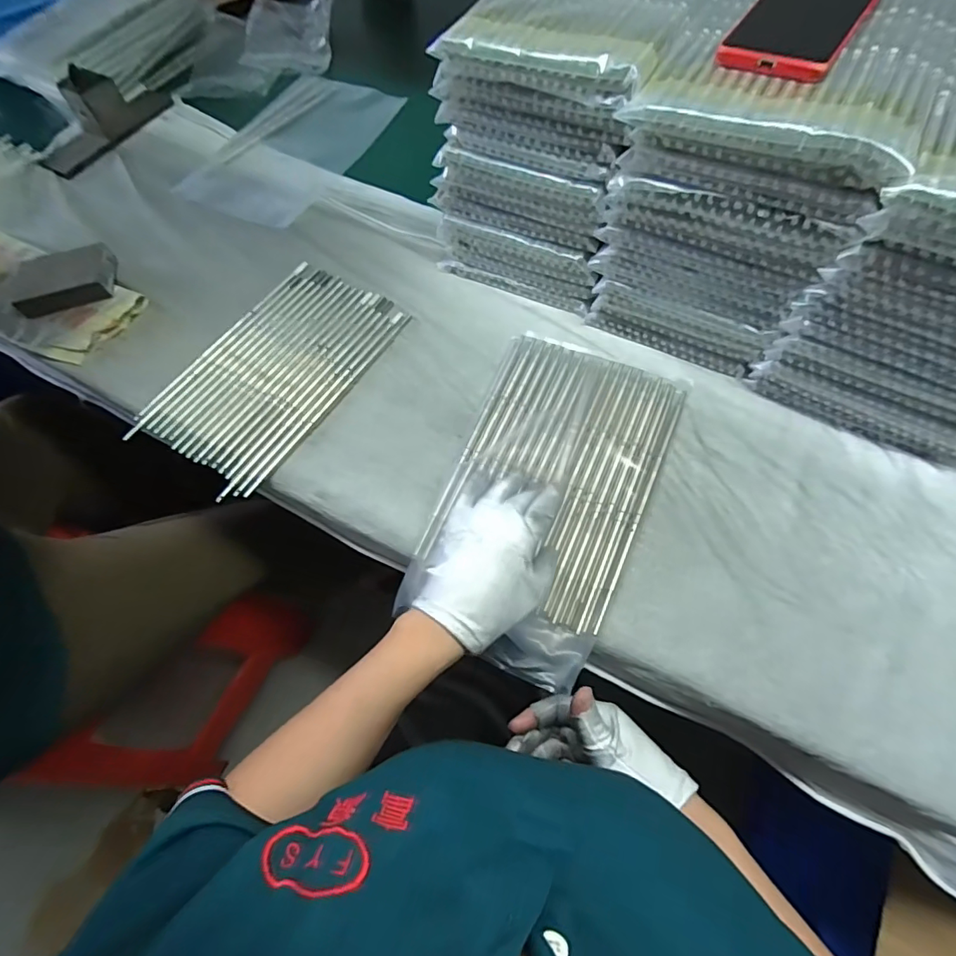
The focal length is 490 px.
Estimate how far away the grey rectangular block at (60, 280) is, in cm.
57.0
